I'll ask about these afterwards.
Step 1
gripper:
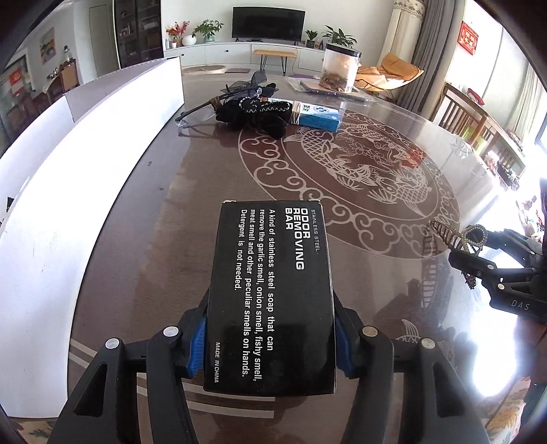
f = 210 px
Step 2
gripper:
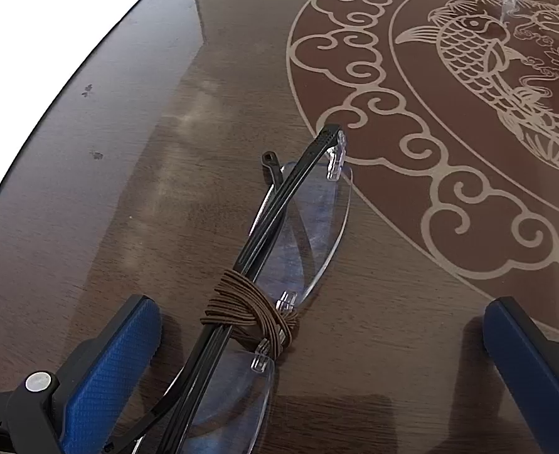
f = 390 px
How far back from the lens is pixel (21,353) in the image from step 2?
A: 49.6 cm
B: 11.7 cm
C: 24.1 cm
B
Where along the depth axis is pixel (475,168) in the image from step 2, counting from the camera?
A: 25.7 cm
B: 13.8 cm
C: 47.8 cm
B
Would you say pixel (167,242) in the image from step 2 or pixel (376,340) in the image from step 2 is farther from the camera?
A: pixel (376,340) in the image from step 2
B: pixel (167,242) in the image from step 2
B
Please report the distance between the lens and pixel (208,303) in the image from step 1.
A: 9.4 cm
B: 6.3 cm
A
